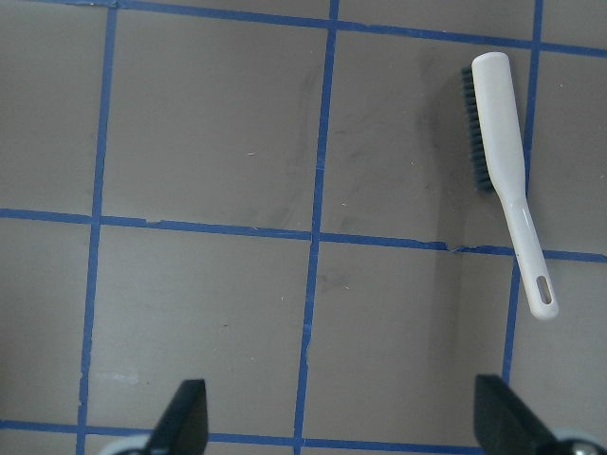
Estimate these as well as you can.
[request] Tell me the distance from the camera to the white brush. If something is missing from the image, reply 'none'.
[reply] 45.1 cm
